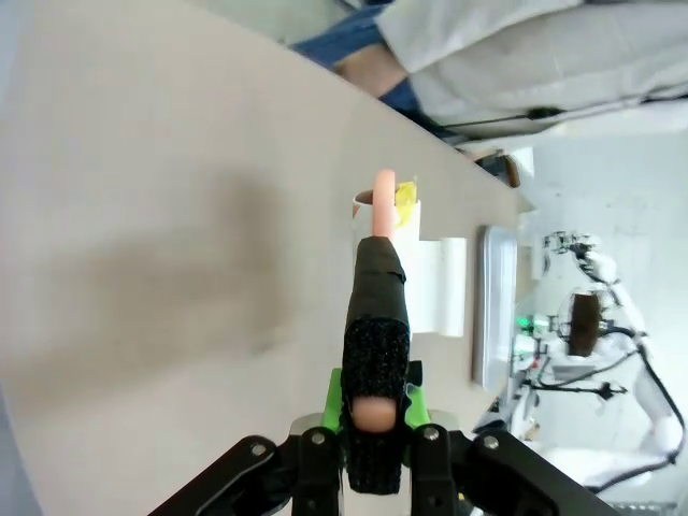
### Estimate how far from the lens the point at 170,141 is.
Approx. 22.3 cm

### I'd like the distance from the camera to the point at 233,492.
Approx. 8.3 cm

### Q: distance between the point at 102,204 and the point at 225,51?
Approx. 14.6 cm

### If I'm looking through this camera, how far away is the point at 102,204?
Approx. 19.0 cm

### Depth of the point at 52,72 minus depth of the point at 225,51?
Approx. -9.8 cm

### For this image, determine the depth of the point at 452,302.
Approx. 40.8 cm

